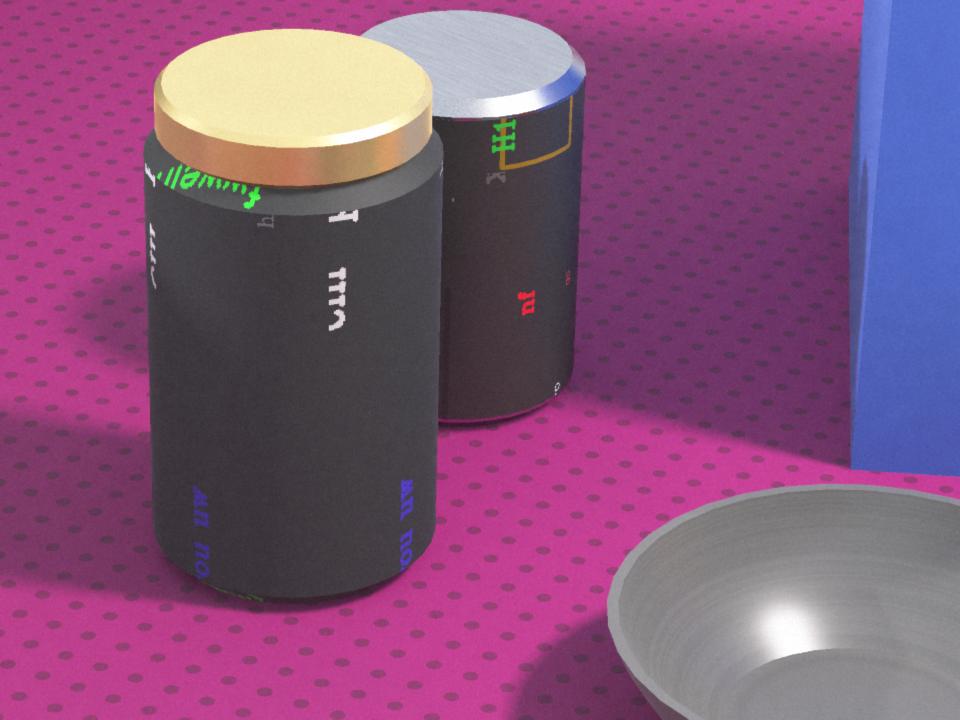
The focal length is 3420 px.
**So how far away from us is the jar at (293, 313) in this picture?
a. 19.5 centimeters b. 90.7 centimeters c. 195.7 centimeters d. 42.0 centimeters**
b

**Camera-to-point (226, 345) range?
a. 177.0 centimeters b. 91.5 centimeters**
b

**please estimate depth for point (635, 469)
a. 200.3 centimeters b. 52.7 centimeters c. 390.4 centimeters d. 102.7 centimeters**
d

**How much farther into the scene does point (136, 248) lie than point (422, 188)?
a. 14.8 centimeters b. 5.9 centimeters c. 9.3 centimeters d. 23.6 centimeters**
d

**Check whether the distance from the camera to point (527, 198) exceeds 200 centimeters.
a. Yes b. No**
b

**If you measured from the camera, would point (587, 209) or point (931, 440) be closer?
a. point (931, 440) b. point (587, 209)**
a

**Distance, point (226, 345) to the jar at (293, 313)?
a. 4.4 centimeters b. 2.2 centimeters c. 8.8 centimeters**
b

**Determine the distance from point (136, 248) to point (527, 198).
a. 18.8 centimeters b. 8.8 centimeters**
a

